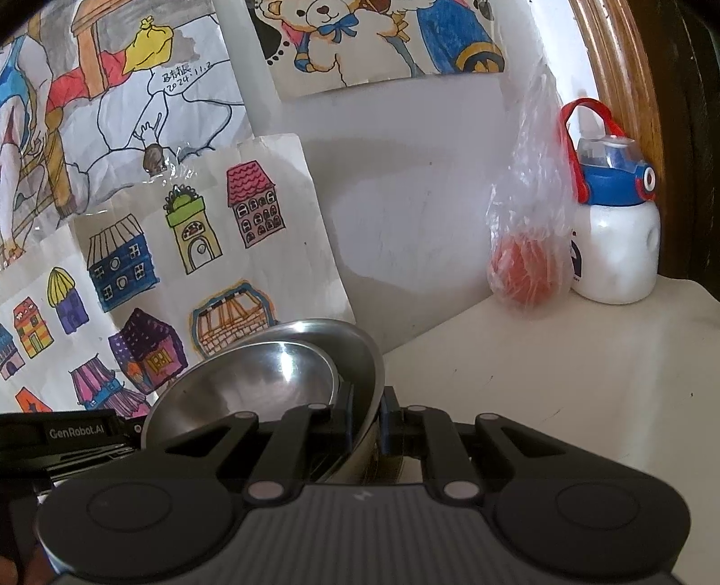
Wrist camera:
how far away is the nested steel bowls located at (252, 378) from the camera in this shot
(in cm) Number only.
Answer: 19.8
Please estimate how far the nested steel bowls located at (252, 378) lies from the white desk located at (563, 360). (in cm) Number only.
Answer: 24.0
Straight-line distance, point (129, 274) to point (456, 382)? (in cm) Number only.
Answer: 27.9
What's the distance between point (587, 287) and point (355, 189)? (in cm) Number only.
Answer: 24.5
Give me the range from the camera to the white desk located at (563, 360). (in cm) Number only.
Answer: 24.1
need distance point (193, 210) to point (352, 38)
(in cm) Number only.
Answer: 19.6
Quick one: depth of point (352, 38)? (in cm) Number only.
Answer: 21.2
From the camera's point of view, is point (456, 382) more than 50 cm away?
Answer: Nope
